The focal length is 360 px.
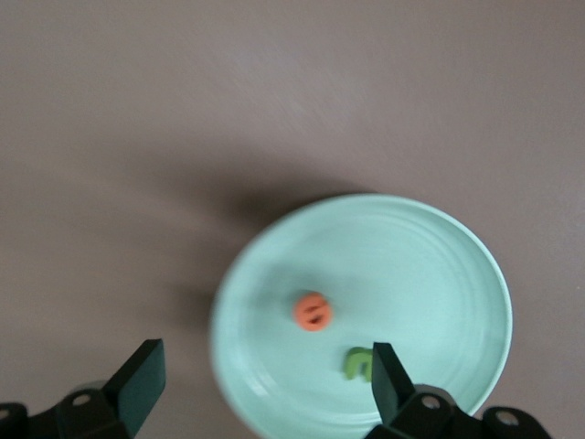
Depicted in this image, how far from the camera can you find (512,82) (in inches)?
8.89

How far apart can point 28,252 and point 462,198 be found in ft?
0.997

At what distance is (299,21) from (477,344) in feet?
0.821

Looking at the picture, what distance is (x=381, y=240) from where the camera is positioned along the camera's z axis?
0.796 feet

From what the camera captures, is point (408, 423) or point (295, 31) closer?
point (408, 423)

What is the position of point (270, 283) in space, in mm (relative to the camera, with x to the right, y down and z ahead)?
(-17, 43, 244)

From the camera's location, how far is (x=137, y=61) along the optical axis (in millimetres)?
219

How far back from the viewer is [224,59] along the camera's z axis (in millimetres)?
220

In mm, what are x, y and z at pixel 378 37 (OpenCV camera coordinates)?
(52, -114, 219)

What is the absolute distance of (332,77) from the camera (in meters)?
0.224

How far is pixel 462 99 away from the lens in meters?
0.228

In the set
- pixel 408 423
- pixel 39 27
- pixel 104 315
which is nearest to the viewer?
pixel 408 423

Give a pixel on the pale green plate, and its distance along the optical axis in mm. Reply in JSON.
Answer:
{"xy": [439, 257], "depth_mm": 244}

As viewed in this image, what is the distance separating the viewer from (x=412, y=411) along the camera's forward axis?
10.0 cm

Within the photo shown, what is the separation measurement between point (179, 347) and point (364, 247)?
0.156 m

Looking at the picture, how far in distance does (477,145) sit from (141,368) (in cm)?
23.2

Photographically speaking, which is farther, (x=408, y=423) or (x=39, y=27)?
(x=39, y=27)

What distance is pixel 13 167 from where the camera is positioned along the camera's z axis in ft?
0.762
